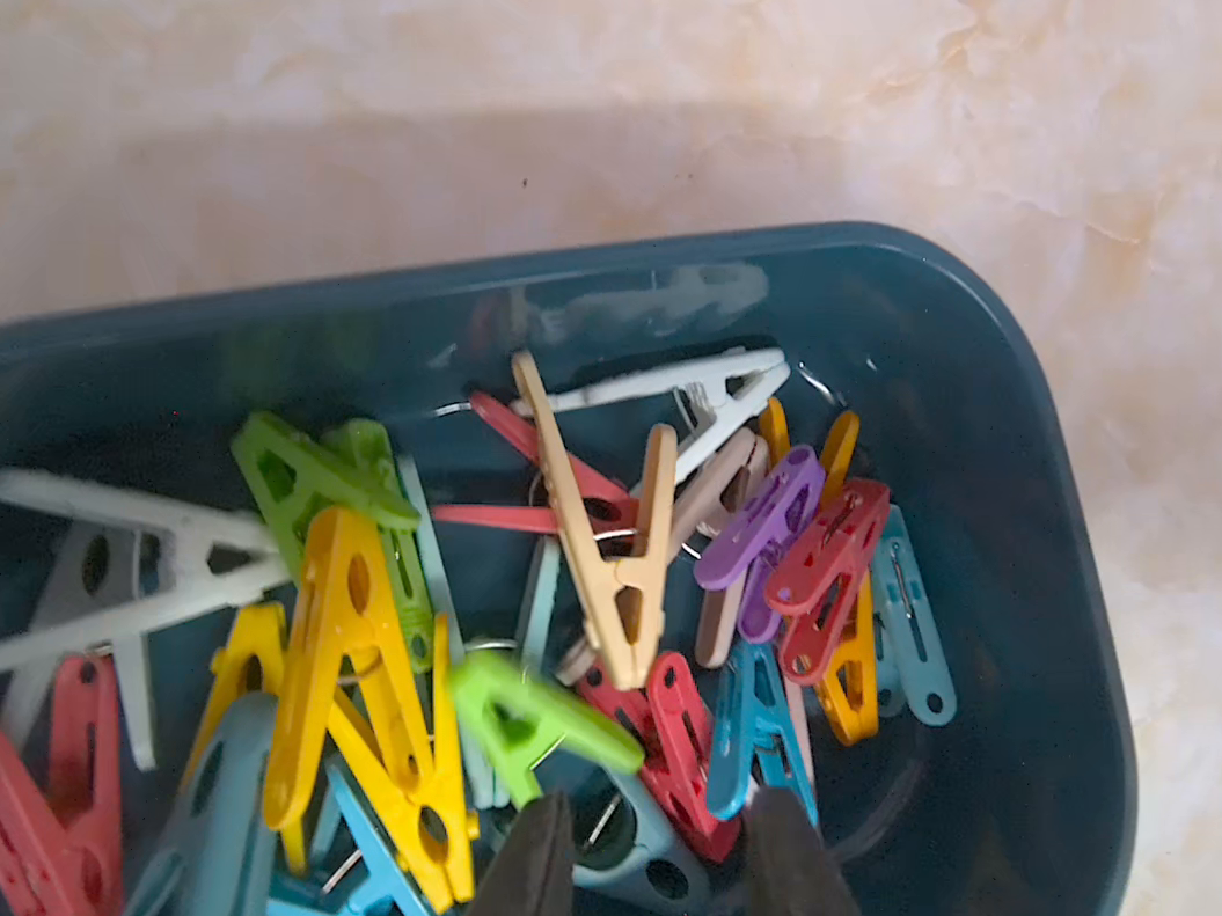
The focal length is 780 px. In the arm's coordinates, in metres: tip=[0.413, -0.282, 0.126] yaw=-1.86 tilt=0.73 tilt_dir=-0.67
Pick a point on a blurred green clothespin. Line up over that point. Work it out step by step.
Blurred green clothespin: at (533, 724)
Spot straight below the gripper: (524, 725)
Offset right in the picture ≈ 0.002 m
Offset up in the picture ≈ 0.000 m
Picture right, in the arm's axes = (cos(yaw), sin(yaw)) = (cos(-1.86), sin(-1.86)) = (-0.285, -0.958)
Picture up, in the arm's axes = (-sin(yaw), cos(yaw)) = (0.958, -0.285)
Move = offset right × picture right + offset up × picture up = 0.002 × (-0.285, -0.958) + 0.000 × (0.958, -0.285) = (-0.001, -0.002) m
Goal = tip + move = (0.413, -0.282) + (-0.001, -0.002) = (0.412, -0.284) m
Length of the move = √((-0.001)² + (-0.002)²) = 0.002 m
Lined up before moving (within 0.02 m)? 0.002 < 0.02, so yes
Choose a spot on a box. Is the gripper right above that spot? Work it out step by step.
Box: at (1008, 579)
Spot straight below the gripper: (524, 725)
Offset right in the picture ≈ 0.126 m
Offset up in the picture ≈ 0.029 m
Picture right, in the arm's axes = (cos(yaw), sin(yaw)) = (cos(-1.86), sin(-1.86)) = (-0.285, -0.958)
Picture up, in the arm's axes = (-sin(yaw), cos(yaw)) = (0.958, -0.285)
Move = offset right × picture right + offset up × picture up = 0.126 × (-0.285, -0.958) + 0.029 × (0.958, -0.285) = (-0.008, -0.129) m
Goal = tip + move = (0.413, -0.282) + (-0.008, -0.129) = (0.405, -0.411) m
Length of the move = √((-0.008)² + (-0.129)²) = 0.129 m
Lined up (within 0.02 m)? 0.129 ≥ 0.02, so no
